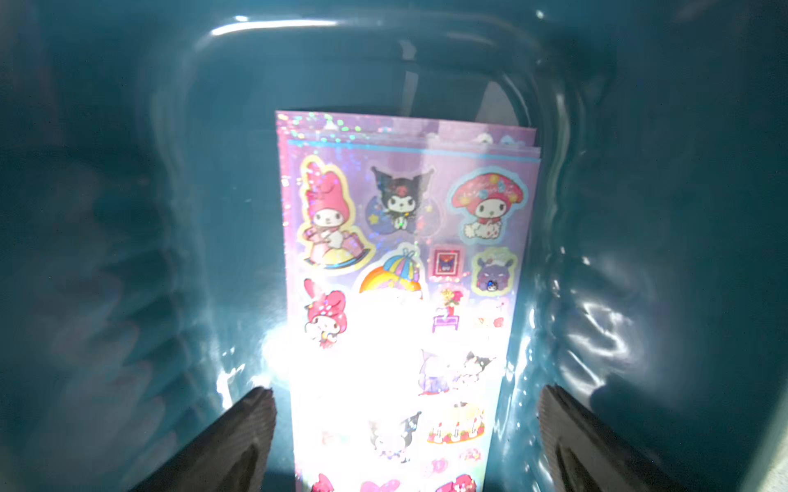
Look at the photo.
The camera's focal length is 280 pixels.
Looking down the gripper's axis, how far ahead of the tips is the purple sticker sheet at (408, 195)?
3.2 cm

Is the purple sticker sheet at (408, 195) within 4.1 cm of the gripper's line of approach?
no

